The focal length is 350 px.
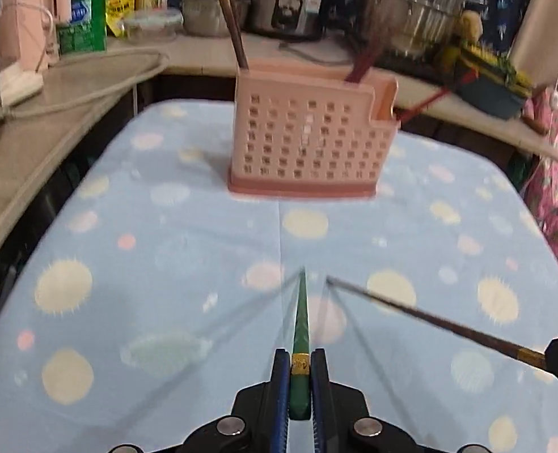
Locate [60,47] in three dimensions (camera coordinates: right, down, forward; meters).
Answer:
(-0.486, -0.414, 0.589)

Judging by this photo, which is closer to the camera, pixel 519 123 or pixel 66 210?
pixel 66 210

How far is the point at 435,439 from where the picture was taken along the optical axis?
217mm

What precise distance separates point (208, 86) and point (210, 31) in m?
0.258

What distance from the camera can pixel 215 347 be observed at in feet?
0.855

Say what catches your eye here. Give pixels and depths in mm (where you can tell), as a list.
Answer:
- green chopstick (300, 319)
- light blue spotted cloth (163, 252): 326 mm
- pink perforated utensil holder (308, 141): 367 mm

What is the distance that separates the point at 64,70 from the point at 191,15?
40.0 centimetres

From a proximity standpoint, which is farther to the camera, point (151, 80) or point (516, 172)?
point (516, 172)

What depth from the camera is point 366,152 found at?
386 millimetres

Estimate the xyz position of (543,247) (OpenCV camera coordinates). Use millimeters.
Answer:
(406, 20, 425)

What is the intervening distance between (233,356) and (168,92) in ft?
2.131

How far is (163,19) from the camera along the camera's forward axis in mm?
710

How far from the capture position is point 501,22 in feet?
2.903

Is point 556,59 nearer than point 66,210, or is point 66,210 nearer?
point 66,210

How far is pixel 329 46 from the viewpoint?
0.919 meters

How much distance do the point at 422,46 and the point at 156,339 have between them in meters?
0.914

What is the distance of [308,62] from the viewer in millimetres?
750

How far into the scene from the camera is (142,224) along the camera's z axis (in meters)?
0.349
